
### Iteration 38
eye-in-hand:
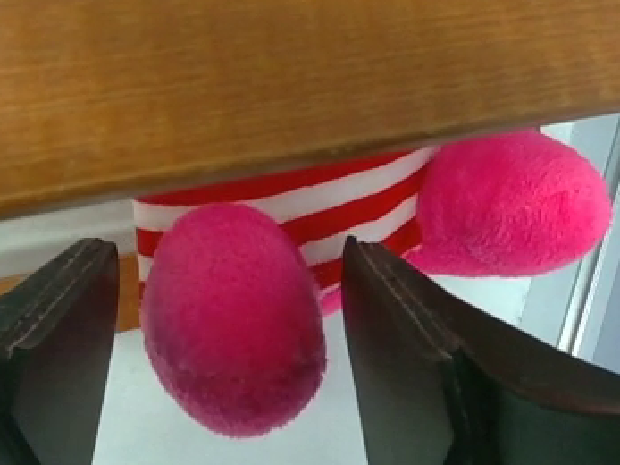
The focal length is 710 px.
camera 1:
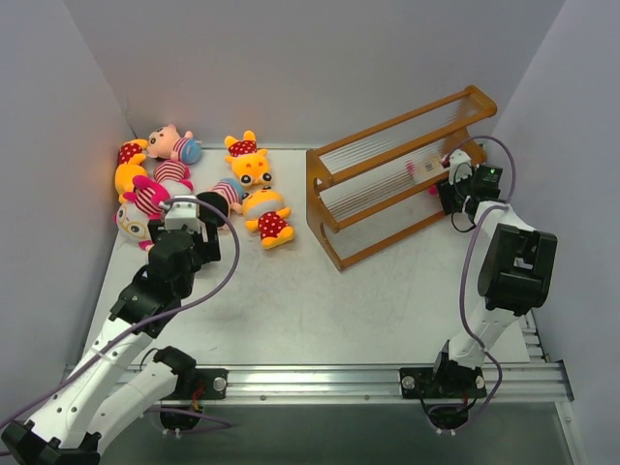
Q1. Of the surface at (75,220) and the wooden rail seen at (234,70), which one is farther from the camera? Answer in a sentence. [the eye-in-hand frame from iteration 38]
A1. That would be the surface at (75,220).


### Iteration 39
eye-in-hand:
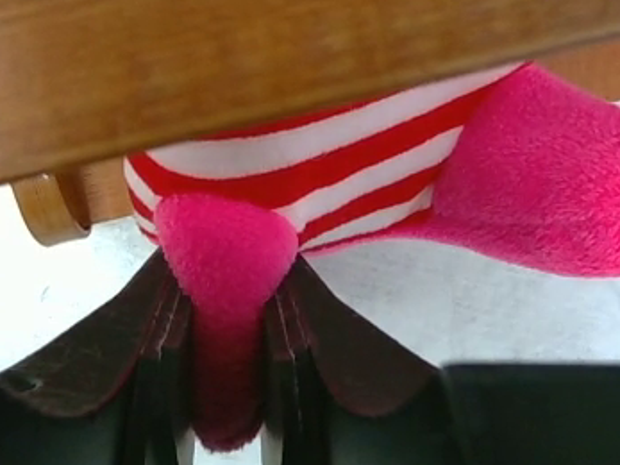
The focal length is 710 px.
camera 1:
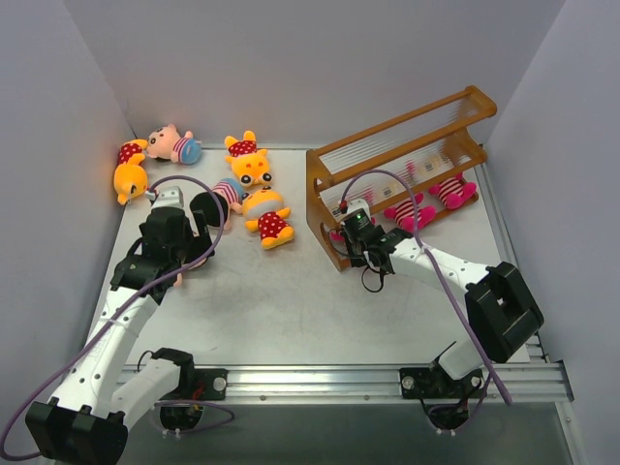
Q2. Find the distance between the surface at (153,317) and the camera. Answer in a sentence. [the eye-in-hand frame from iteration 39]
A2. The camera is 9.7 centimetres from the surface at (153,317).

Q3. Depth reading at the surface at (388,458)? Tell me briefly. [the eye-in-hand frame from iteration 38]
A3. Around 11.4 centimetres.

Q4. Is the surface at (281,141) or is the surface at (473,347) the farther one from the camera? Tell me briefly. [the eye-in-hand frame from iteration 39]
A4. Looks like the surface at (473,347).

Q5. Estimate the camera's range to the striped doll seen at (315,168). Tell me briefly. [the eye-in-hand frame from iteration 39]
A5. 11.1 centimetres, roughly.

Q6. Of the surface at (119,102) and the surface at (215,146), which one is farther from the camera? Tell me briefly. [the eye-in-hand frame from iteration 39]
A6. the surface at (215,146)

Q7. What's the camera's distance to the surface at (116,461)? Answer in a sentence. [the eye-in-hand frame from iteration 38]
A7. It's 21.4 centimetres away.

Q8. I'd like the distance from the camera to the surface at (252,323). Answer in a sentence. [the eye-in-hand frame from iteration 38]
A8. The camera is 12.8 centimetres from the surface at (252,323).

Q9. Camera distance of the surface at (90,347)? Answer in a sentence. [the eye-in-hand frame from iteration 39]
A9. It's roughly 8.6 centimetres from the lens.

